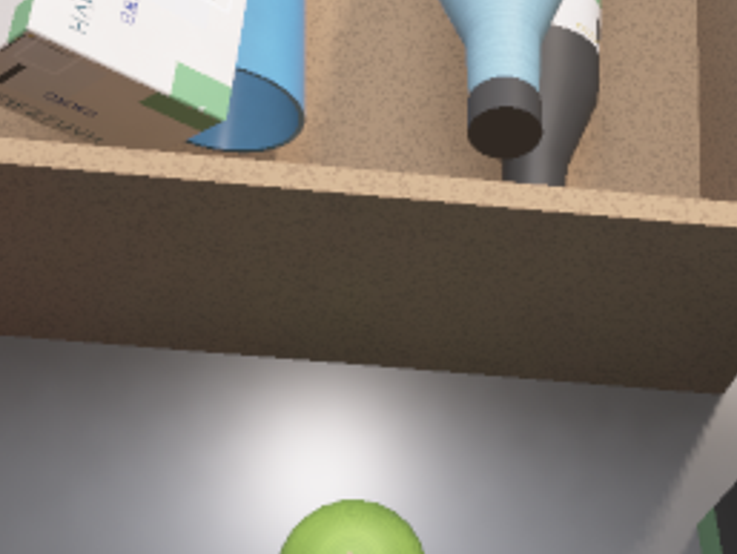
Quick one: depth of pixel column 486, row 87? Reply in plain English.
That's 49.7 centimetres.
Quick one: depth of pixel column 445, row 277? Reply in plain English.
That's 50.5 centimetres.
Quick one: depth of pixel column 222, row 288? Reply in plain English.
That's 53.7 centimetres.
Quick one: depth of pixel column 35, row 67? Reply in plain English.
That's 49.5 centimetres.
